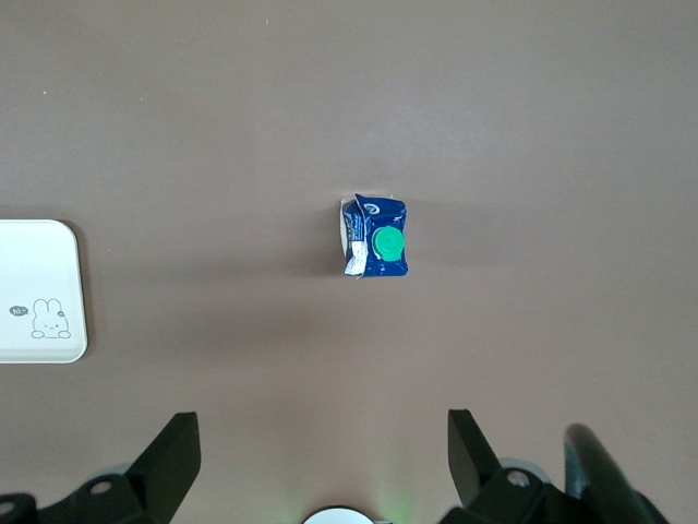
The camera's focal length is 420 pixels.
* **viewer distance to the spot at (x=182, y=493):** 13.3 centimetres
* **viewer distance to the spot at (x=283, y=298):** 63.3 centimetres
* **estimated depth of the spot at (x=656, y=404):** 66.2 centimetres
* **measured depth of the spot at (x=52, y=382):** 65.7 centimetres
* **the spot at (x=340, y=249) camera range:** 62.0 centimetres
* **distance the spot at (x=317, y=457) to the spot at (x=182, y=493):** 59.8 centimetres
